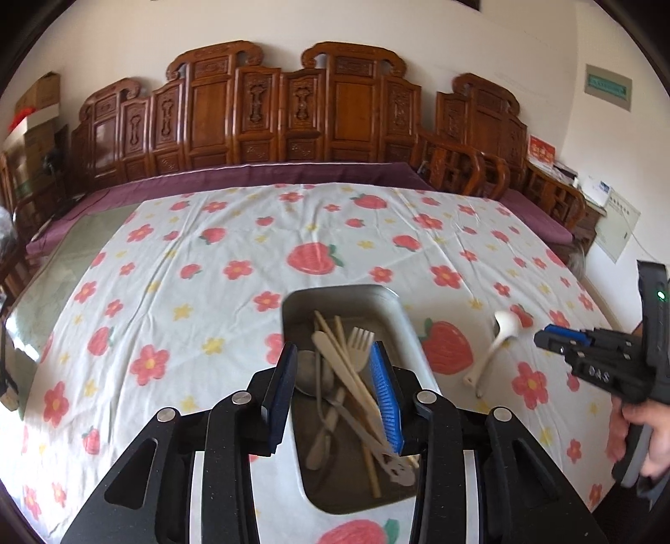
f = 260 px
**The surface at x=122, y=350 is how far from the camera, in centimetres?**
23.5 centimetres.

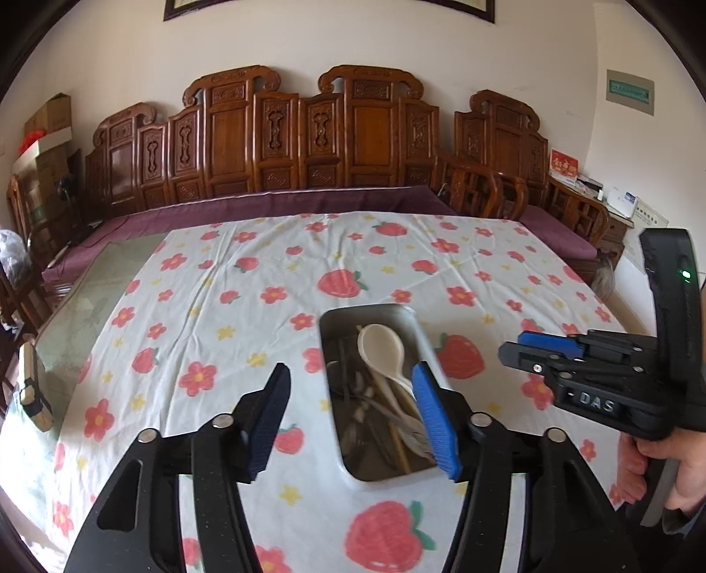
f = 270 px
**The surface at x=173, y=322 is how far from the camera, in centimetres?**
37.2 centimetres.

